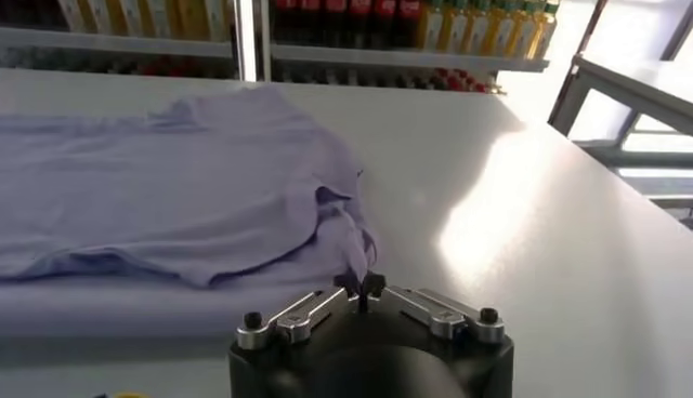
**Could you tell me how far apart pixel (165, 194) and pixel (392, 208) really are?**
20.1 cm

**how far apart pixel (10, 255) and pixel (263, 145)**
22.5 cm

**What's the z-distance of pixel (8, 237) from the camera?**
26.8 cm

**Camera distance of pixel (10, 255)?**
25.9 cm

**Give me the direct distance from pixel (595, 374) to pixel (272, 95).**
45.9 cm

